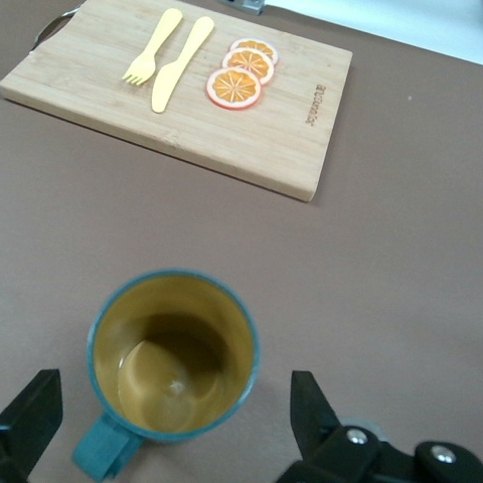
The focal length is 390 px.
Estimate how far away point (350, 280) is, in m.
0.324
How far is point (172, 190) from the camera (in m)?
0.356
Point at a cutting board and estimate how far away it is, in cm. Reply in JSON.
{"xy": [270, 145], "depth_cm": 37.4}
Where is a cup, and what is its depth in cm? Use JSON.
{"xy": [173, 351], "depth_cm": 27.4}
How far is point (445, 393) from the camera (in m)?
0.282
